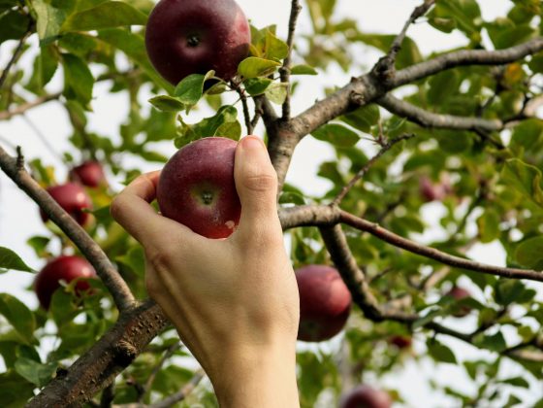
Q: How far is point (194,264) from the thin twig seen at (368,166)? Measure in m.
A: Approximately 0.261 meters.
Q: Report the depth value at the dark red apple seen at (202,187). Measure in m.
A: 0.734 meters or so.
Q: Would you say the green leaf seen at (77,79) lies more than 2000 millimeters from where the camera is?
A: No.
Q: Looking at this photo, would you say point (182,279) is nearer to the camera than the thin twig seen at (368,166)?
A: Yes.
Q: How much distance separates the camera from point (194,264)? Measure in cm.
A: About 67.5 centimeters.
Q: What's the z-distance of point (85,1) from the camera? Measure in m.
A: The camera is 0.937 meters from point (85,1).
